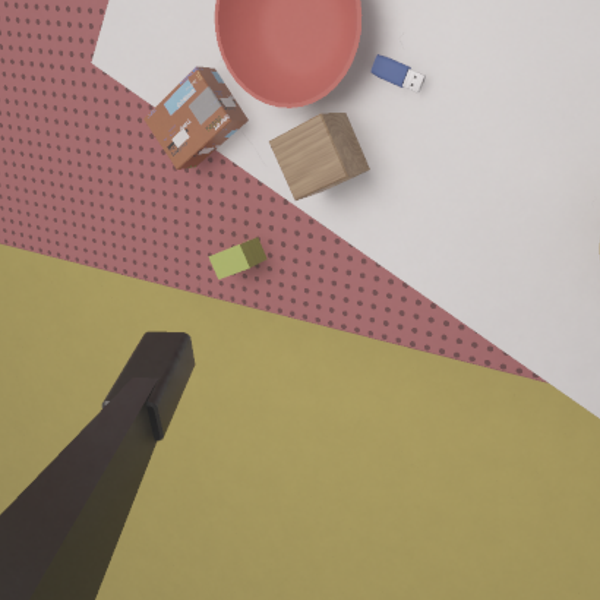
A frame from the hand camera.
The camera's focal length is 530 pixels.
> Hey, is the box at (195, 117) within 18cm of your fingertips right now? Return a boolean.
False
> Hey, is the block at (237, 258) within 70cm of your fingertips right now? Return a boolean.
True
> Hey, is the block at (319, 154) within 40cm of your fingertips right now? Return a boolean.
True
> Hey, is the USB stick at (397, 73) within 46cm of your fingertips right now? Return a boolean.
True
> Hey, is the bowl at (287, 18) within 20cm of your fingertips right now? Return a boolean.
False
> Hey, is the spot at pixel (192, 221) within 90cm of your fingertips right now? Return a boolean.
True
